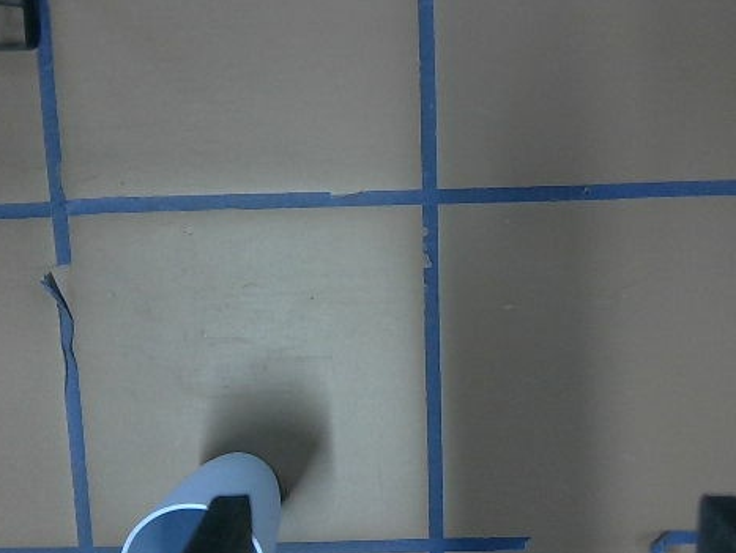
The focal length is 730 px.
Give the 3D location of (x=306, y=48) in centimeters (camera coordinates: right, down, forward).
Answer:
(-3.9, -14.5, 46.0)

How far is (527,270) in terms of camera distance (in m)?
0.474

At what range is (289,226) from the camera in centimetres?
47.9

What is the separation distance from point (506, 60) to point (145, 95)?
23.1cm

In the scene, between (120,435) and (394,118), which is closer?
(394,118)

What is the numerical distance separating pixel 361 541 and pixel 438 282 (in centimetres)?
18.8

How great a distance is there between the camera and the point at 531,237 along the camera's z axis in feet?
1.543

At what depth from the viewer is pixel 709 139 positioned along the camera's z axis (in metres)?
0.453

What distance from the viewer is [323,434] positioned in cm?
50.1

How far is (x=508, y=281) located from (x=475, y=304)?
0.088 feet

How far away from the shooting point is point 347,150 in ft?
1.537

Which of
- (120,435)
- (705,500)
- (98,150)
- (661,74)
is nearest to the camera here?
(705,500)

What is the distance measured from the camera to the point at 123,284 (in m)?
0.492

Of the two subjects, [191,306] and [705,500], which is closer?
[705,500]

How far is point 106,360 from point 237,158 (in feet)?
0.531

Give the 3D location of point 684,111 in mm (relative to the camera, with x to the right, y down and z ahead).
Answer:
(202, -106, 451)

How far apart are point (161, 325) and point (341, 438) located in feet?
0.465

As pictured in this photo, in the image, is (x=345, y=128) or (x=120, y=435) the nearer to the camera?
(x=345, y=128)

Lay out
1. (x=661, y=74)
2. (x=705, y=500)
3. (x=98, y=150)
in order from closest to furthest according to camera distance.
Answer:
(x=705, y=500), (x=661, y=74), (x=98, y=150)

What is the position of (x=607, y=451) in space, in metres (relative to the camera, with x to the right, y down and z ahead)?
(0.162, 0.119, 0.490)

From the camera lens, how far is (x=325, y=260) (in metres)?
0.481

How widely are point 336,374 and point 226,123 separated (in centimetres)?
17.9

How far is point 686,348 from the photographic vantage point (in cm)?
47.6
